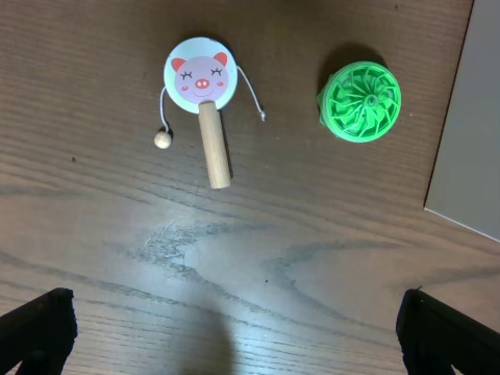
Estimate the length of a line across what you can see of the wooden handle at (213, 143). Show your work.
True size ≈ 5.9 cm
Edges: (206, 102), (222, 188)
Size in pixels = √((222 - 206)² + (188 - 102)²) = 87 px
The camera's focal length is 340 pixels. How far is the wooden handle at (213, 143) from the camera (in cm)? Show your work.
Depth = focal length × true size / size in pixels = 340 × 5.9 / 87 = 23.1 cm
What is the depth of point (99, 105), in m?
0.239
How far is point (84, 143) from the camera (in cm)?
24.4
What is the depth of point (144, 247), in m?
0.260
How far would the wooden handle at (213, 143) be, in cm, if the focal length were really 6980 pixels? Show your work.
Depth = focal length × true size / size in pixels = 6980 × 5.9 / 87 = 473.4 cm
